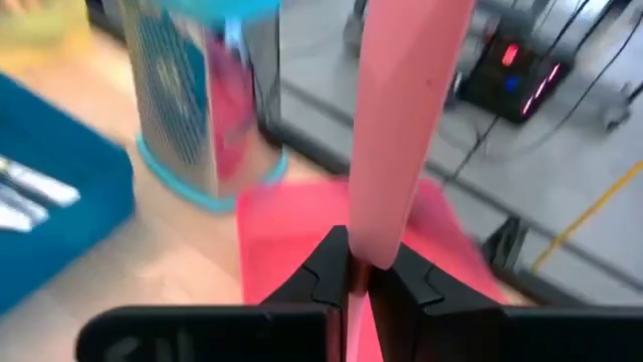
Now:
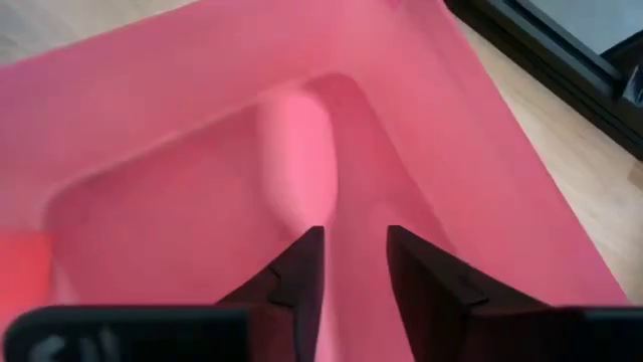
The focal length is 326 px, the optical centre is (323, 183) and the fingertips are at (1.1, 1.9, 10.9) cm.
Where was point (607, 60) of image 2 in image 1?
[488, 244]
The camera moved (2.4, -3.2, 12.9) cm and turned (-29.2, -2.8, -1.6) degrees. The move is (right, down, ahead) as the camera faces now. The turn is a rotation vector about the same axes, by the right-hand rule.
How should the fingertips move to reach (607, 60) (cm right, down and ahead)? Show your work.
Match in image 1: (488, 244)
Lens distortion: small
With the camera's turn undone = (488, 244) rotated by (29.2, 2.8, 1.6) degrees = (515, 78)
Parallax in x = 515 - 607 = -92 px
Pixels from centre = 515 - 323 = 192 px
Depth = (focal length × move right - pixels from centre × move ahead) / parallax = (326 × 2.4 - 192 × 12.9) / (-92) = (782.4 - 2476.8) / (-92) = -1694.4 / (-92) = 18.4 cm
Right of the camera ≈ 16.2 cm
Down from the camera ≈ -7.0 cm
From the fingertips = (right, down, depth) - fingertips = (16.2, -7.0, 18.4) - (1.1, 1.9, 10.9) = (15.1, -8.9, 7.5) cm
Would closing now pinch that exact spot? no
